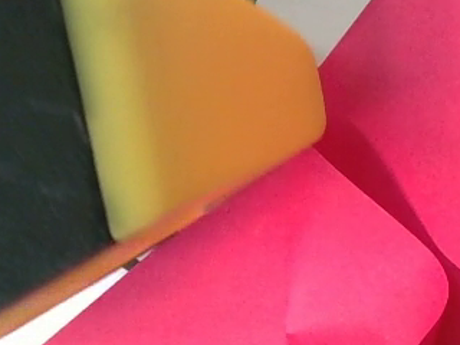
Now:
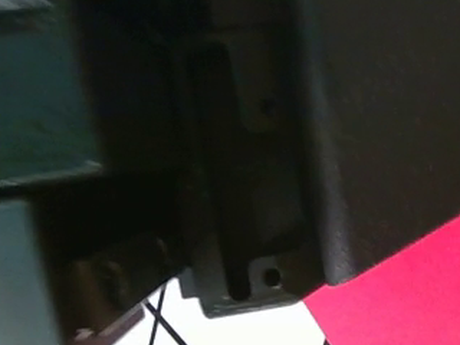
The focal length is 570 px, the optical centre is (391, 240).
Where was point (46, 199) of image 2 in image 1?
out of view
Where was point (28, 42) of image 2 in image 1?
out of view
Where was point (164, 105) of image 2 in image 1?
out of view
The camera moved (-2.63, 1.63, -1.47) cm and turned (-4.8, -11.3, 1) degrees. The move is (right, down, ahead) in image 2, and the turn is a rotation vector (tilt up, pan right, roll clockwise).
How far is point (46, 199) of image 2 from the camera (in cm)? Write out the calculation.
In image 1: out of view, so can't triangulate
Depth ≈ 6.0 cm
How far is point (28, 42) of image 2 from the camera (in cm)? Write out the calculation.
In image 1: out of view, so can't triangulate
Depth ≈ 5.5 cm
